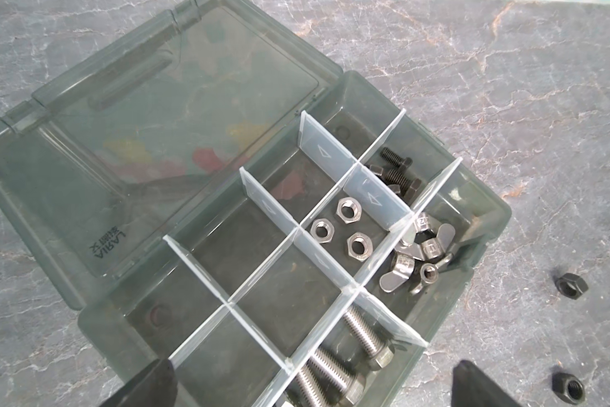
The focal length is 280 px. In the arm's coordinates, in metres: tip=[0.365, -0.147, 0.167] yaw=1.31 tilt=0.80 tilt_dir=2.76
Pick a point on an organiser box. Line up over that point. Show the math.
Organiser box: at (234, 236)
Where the gripper would land: (285, 343)
Gap right in the picture ~ -0.048 m
Gap up in the picture ~ 0.088 m
Picture right, in the arm's axes = (cos(yaw), sin(yaw)) = (cos(1.31), sin(1.31)) = (0.258, 0.966)
Picture up, in the arm's axes = (-sin(yaw), cos(yaw)) = (-0.966, 0.258)
Move = gap right * picture right + gap up * picture up = -0.048 * (0.258, 0.966) + 0.088 * (-0.966, 0.258) = (-0.097, -0.024) m
New position = tip + move = (0.365, -0.147) + (-0.097, -0.024) = (0.268, -0.171) m
Length of the move = sqrt((-0.097)**2 + (-0.024)**2) = 0.100 m
Lined up before moving (within 0.02 m)? 0.100 >= 0.02, so no
